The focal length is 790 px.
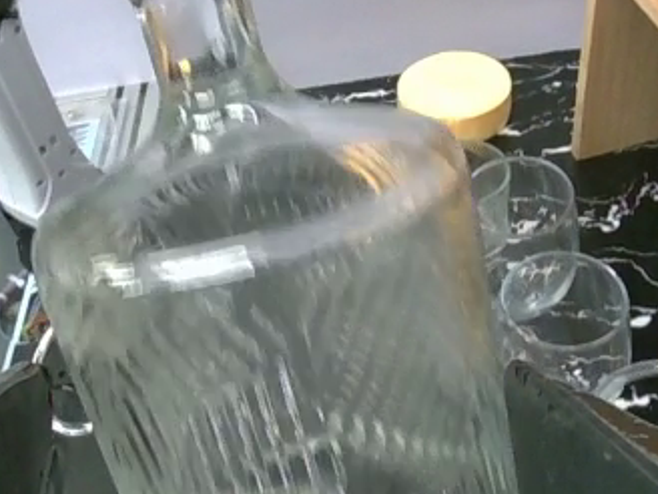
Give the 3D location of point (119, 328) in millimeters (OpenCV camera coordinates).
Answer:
(-25, 10, 91)

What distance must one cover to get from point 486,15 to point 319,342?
828 millimetres

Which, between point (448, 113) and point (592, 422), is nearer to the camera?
point (592, 422)

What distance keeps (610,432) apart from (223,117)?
6.7 centimetres

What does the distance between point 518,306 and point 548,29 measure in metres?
0.525

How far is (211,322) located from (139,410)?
1.7 centimetres

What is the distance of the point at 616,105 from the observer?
70.0 centimetres

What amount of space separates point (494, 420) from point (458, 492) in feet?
0.042

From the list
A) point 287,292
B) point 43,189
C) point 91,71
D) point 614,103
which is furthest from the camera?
point 91,71

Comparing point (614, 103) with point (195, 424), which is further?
point (614, 103)

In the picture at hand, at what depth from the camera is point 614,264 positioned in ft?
2.163

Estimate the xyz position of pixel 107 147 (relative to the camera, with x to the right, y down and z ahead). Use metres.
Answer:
(-0.243, -0.108, 0.854)

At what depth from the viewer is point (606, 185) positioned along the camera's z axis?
715mm

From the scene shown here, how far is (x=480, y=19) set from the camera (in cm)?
86.4

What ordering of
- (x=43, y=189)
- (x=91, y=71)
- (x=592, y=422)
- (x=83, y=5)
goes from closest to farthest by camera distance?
(x=592, y=422), (x=43, y=189), (x=83, y=5), (x=91, y=71)

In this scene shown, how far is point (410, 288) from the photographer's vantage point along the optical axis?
0.316ft

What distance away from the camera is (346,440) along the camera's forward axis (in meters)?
0.096

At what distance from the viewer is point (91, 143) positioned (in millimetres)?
864

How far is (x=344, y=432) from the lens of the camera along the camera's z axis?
0.096 metres

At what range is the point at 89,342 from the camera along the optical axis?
0.095 m

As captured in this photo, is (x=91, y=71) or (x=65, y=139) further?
(x=91, y=71)

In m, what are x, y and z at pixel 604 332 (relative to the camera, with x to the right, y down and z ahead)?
(0.146, 0.046, 0.422)

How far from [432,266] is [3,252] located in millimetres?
762
